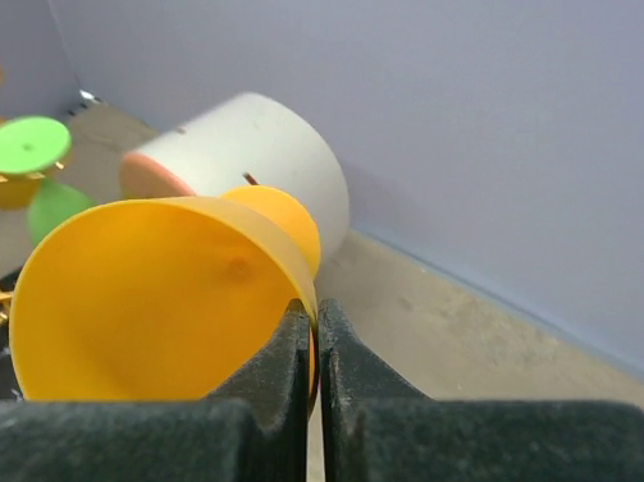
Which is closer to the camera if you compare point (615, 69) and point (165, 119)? Point (615, 69).
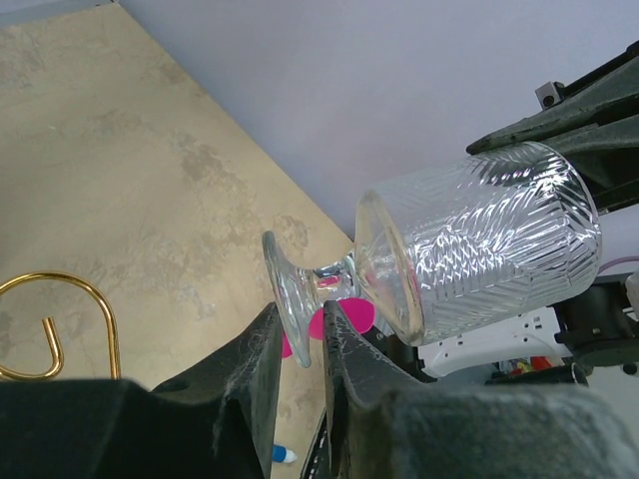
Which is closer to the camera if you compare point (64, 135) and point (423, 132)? Point (64, 135).
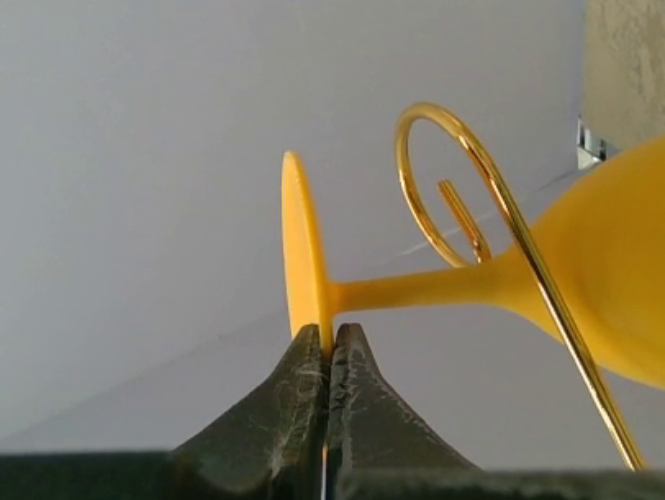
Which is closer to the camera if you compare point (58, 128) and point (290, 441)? Point (290, 441).
